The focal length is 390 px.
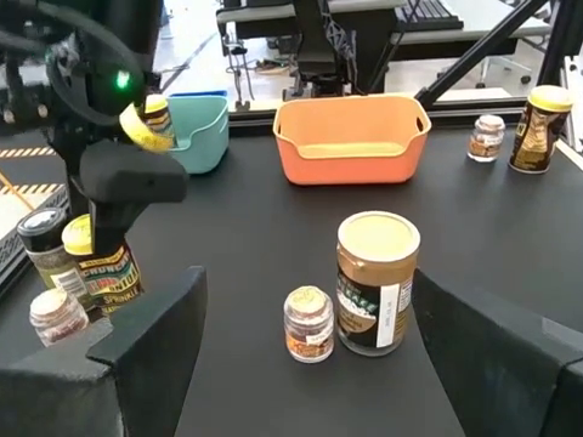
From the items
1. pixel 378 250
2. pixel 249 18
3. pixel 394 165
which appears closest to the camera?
pixel 378 250

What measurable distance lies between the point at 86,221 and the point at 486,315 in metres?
0.340

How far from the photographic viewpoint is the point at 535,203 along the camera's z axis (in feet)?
1.654

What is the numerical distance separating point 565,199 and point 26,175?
2847 mm

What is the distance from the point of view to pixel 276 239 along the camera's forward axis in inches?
18.69

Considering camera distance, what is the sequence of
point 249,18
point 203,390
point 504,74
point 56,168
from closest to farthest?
point 203,390 → point 249,18 → point 56,168 → point 504,74

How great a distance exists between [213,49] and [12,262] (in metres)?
4.170

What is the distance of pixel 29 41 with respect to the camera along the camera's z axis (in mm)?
214

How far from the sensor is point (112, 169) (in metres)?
0.227

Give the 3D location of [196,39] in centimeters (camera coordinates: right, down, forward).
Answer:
(-105.7, -198.2, 431.4)

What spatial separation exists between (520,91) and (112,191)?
3431 mm

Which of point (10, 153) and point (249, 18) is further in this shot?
point (10, 153)

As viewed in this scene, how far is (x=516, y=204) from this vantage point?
1.654 feet

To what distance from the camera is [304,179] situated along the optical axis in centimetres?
55.6

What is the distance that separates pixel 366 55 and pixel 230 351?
0.904m

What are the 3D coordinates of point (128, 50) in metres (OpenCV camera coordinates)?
(-0.109, -0.112, 0.257)

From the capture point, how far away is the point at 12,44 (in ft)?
0.666

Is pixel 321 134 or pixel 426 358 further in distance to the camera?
pixel 321 134

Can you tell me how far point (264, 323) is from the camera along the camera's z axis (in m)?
0.374

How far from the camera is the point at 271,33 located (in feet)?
3.337

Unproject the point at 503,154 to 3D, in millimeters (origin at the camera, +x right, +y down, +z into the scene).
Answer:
(320, -96, 609)

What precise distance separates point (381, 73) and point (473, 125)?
15.08 inches

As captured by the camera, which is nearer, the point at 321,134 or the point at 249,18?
the point at 321,134
